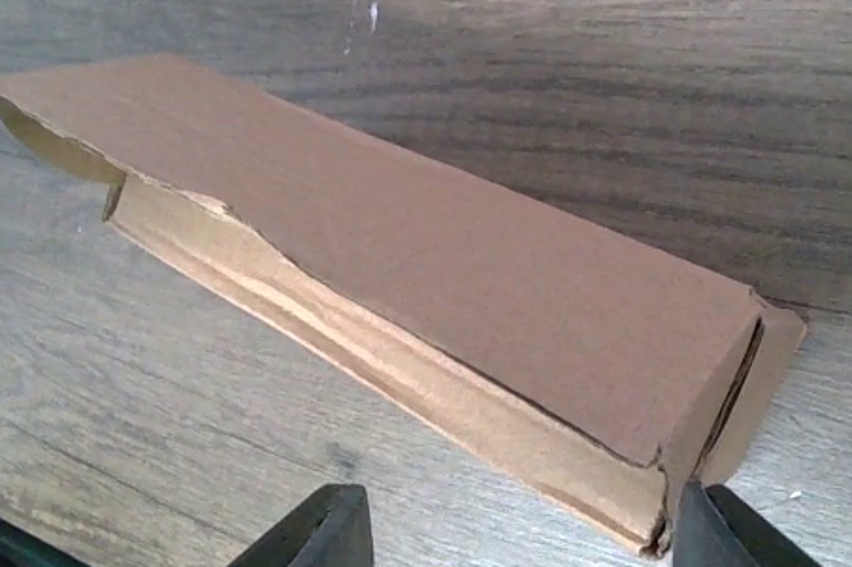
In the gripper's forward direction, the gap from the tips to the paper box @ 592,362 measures 0.029 metres.
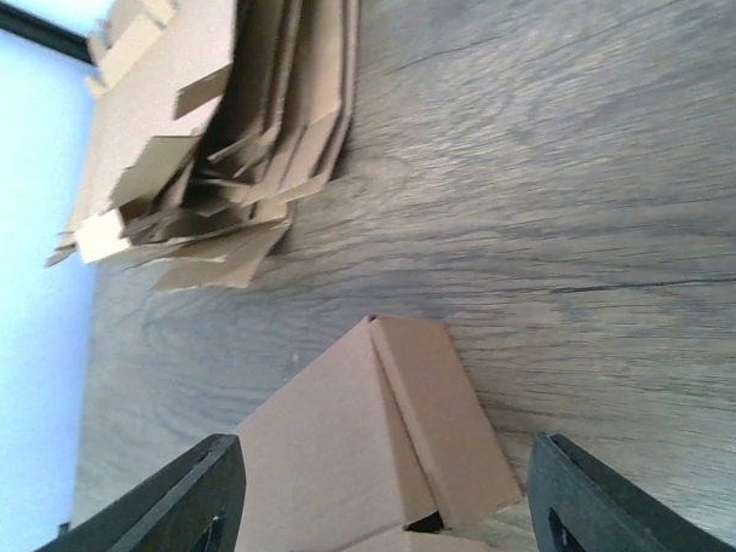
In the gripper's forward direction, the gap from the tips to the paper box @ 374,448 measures 0.066 metres.
